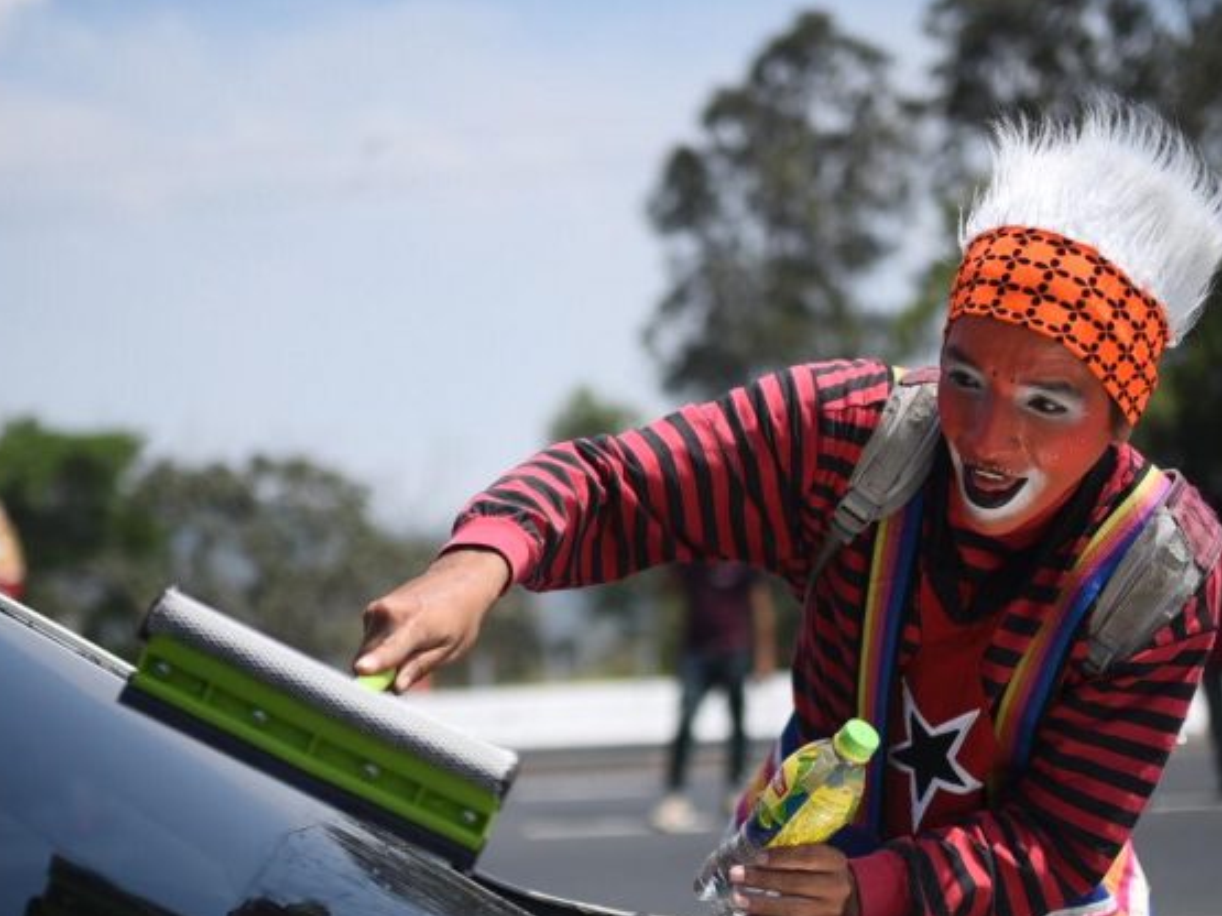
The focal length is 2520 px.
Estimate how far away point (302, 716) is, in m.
1.746
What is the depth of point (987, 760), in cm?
221.0
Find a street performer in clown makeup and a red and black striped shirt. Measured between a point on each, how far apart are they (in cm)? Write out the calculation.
Street performer in clown makeup: pixel (956, 575), depth ≈ 218.8 cm
Red and black striped shirt: pixel (780, 525), depth ≈ 225.2 cm
Gap across the image ≈ 15.5 cm
Depth gap = 225.2 - 218.8 = 6.4 cm
Distance = √(gap across the image² + depth gap²) = √(15.5² + 6.4²) = 16.8 cm
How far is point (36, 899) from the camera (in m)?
1.656
